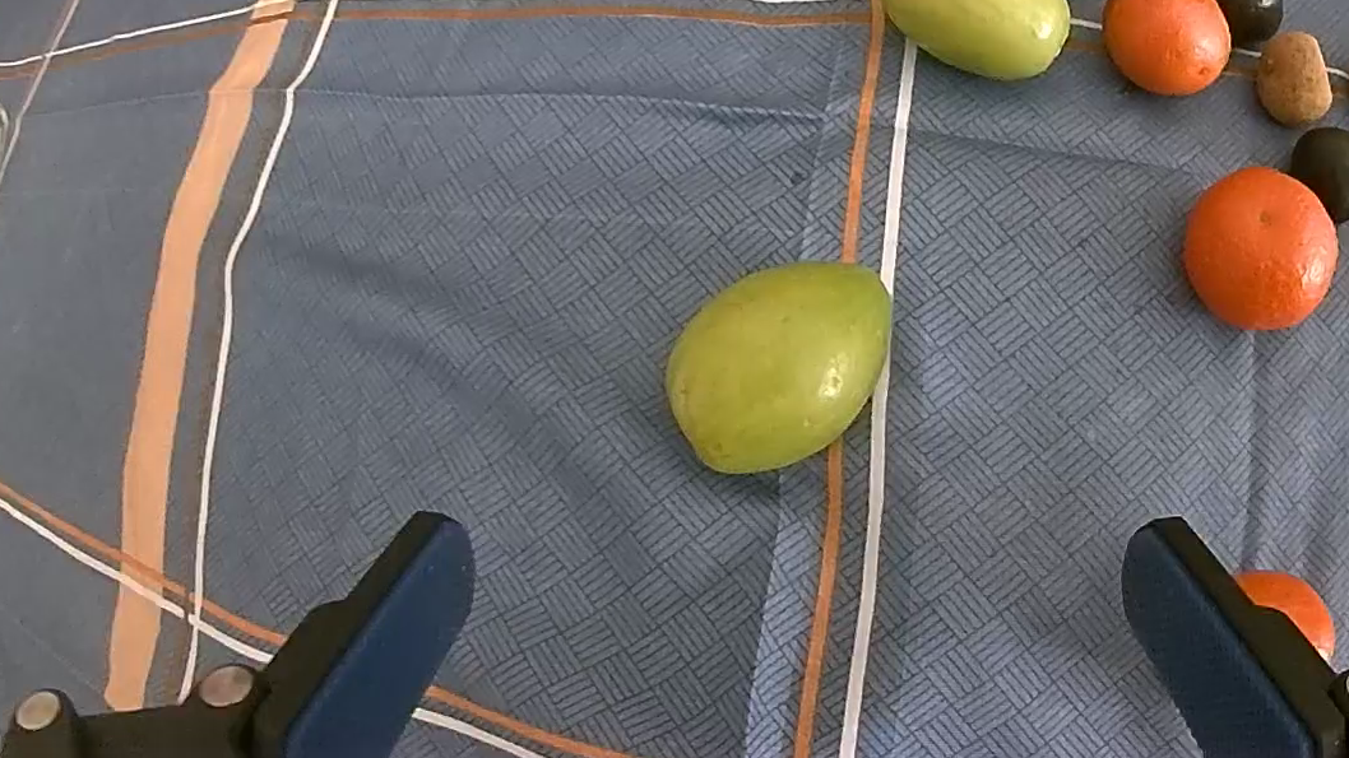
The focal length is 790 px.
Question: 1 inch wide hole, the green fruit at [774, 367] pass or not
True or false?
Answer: false

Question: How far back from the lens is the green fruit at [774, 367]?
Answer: 5.9 inches

